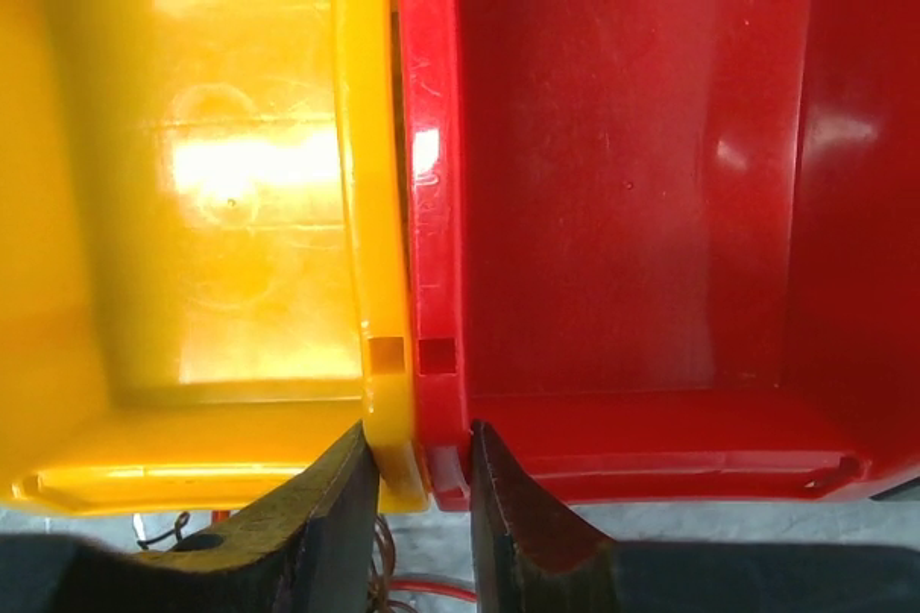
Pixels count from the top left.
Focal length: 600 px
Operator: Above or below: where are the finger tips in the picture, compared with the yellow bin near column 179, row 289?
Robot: The finger tips appear below the yellow bin near column 179, row 289 in the picture.
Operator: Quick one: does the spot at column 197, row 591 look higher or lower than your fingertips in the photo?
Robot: In the photo, the spot at column 197, row 591 appears lower than the fingertips.
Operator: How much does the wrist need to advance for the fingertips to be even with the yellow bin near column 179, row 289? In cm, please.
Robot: Approx. 5.7 centimetres.
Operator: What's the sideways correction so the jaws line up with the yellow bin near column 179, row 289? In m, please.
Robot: 0.080 metres to the left, approximately.
